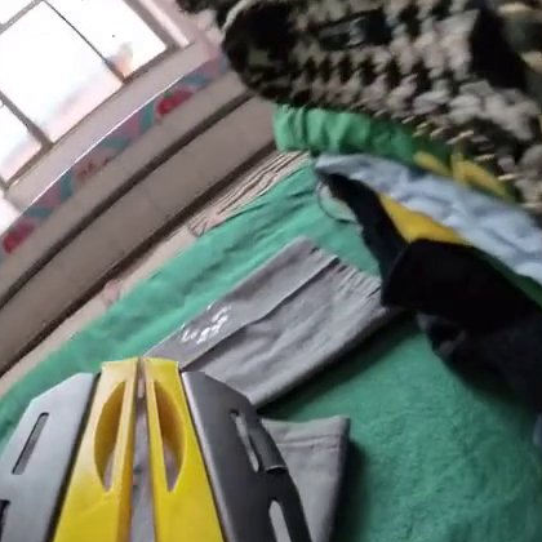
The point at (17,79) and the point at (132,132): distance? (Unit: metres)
around 3.258 metres

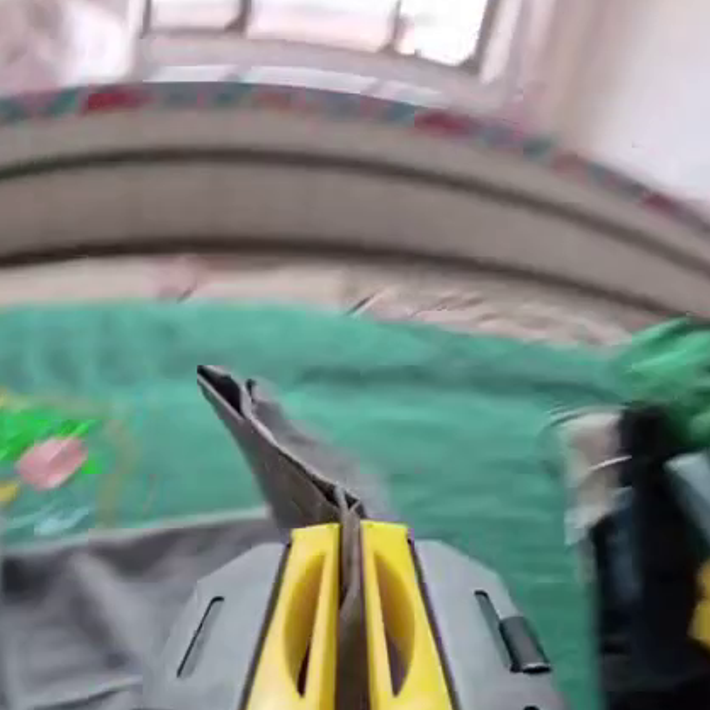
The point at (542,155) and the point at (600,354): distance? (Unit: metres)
around 1.183 metres

